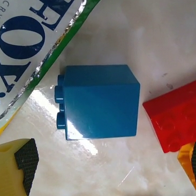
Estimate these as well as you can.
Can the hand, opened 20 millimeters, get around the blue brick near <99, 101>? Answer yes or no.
no

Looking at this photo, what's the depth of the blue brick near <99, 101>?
10.5 centimeters

